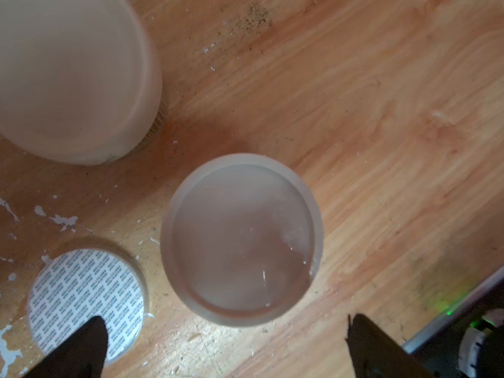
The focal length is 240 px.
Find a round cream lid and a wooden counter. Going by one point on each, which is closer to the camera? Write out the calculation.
Round cream lid: pixel (240, 239), depth ≈ 12.8 cm
Wooden counter: pixel (400, 129), depth ≈ 20.2 cm
Compare the depths: 12.8 < 20.2
Closer: round cream lid
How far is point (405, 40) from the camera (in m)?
0.201
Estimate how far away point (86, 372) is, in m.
0.085
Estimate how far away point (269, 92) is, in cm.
19.6
